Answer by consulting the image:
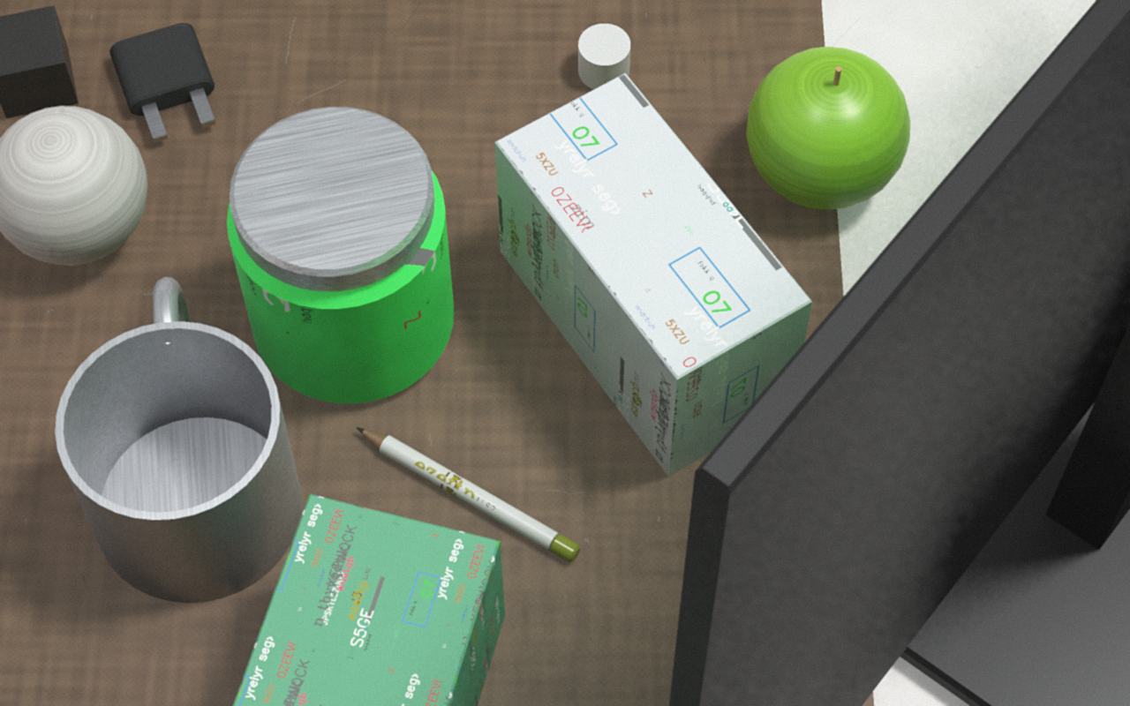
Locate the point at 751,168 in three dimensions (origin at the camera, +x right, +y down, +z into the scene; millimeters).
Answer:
(82, -81, 969)

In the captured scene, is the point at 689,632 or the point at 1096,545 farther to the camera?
the point at 1096,545

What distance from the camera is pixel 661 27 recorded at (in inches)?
39.67

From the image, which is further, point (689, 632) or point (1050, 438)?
point (1050, 438)

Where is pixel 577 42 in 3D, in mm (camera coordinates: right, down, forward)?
(6, -141, 1004)

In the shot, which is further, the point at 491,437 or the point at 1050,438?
the point at 491,437

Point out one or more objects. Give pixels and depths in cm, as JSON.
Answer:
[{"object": "cap", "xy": [603, 55], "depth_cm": 97.6}, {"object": "box", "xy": [646, 269], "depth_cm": 84.6}]

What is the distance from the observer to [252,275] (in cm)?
84.5

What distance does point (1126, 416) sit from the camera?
0.786m

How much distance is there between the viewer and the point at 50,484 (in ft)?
2.935

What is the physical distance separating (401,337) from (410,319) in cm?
1.0

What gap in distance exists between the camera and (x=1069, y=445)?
89.1 cm

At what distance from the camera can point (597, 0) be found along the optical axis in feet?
3.332

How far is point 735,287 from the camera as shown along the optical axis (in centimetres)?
84.2

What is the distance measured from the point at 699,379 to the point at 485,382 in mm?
118

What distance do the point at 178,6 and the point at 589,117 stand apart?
0.785 ft

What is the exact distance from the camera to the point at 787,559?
0.486 meters

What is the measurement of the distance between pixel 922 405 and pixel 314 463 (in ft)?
1.401
